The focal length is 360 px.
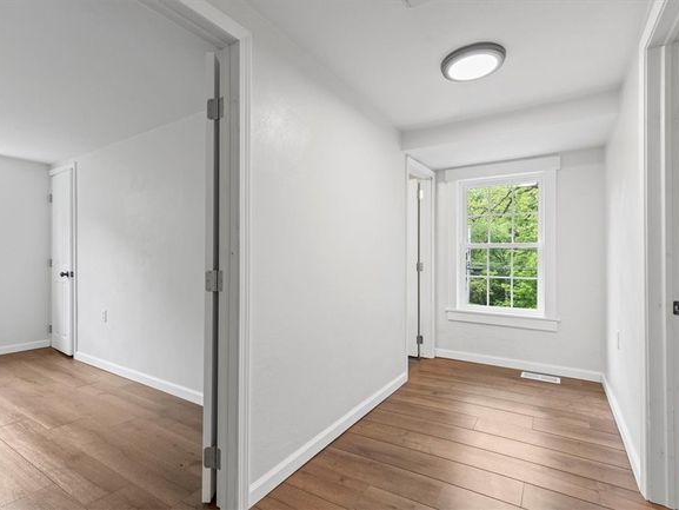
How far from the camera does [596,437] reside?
2.39 m

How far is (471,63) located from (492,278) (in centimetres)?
254

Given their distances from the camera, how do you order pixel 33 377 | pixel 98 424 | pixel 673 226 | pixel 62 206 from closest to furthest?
pixel 673 226, pixel 98 424, pixel 33 377, pixel 62 206

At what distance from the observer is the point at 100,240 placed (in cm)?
386

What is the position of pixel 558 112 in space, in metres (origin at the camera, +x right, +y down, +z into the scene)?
(1.67, -1.09, 2.77)

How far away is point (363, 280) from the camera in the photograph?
2.75m

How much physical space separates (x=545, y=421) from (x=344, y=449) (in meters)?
1.50

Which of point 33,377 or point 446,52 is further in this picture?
point 33,377

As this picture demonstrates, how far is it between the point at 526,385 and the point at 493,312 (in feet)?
2.77

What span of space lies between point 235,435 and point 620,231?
2692mm

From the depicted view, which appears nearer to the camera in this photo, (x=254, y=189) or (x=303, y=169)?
(x=254, y=189)

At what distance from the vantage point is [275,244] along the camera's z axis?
1.92 m

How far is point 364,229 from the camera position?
2.76 meters

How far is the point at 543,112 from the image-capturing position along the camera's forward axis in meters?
2.82

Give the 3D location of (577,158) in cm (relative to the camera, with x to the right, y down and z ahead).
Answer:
(230, -93, 350)

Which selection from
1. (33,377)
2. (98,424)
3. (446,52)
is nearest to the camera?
(446,52)

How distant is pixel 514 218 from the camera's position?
3907 mm

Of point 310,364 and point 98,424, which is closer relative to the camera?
point 310,364

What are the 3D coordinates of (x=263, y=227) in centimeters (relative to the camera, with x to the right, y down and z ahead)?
(-38, -14, 183)

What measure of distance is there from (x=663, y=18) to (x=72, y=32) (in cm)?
280

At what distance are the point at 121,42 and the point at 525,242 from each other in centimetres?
380

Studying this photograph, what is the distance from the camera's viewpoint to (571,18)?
1.80m

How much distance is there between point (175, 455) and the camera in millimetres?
2230
